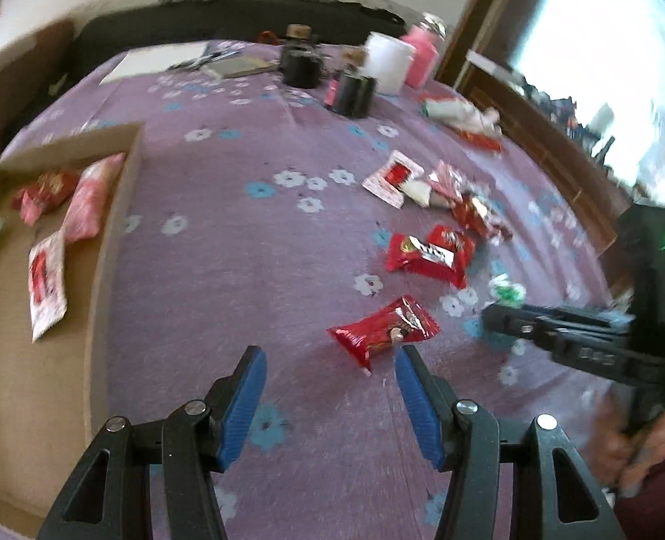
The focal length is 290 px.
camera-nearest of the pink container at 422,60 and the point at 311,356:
point at 311,356
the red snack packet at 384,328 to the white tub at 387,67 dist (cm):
44.7
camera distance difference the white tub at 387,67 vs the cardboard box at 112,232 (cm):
26.4
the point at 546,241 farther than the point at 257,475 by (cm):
19.8
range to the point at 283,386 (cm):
14.2
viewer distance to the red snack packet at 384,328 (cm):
16.7
